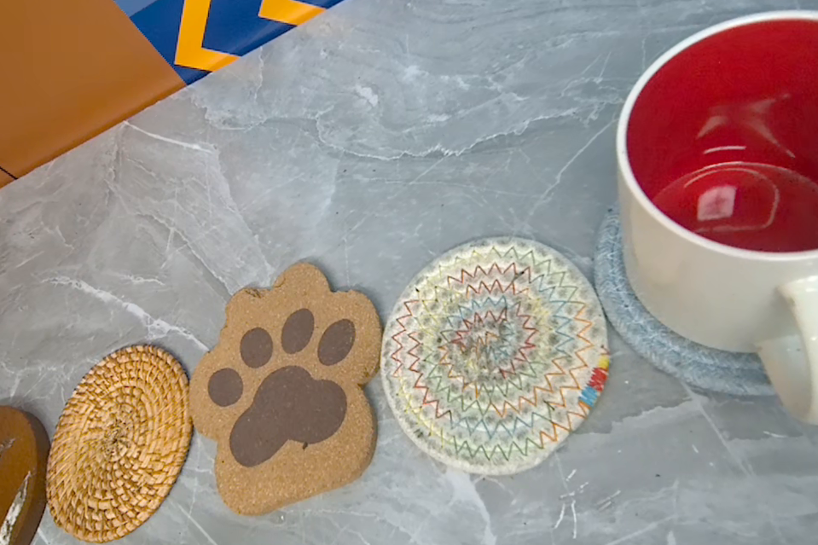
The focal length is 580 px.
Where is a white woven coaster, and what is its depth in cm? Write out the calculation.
Pixel: (495, 356)
Edges: (407, 435), (580, 273)
Size in pixels = sqrt((580 - 407)^2 + (435 - 273)^2) = 237 px
Real size: about 10.5 cm
Depth = focal length * real size / size in pixels = 580 * 10.5 / 237 = 25.7 cm
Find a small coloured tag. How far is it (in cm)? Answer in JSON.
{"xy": [593, 390], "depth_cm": 24.0}
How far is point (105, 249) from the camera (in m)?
0.424
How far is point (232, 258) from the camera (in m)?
0.367
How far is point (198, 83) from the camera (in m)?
0.463
